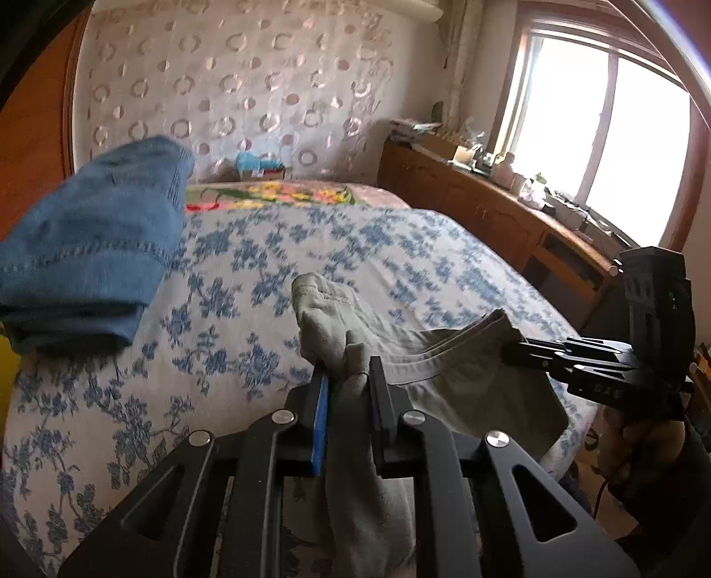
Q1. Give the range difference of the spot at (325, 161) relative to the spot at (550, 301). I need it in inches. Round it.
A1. 20in.

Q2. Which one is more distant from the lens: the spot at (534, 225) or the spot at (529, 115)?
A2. The spot at (529, 115).

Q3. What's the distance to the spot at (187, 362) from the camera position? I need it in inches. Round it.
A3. 7in.

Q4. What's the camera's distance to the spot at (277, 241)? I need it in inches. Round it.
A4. 13in.

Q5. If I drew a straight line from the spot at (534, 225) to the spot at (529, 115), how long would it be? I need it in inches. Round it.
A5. 38in.

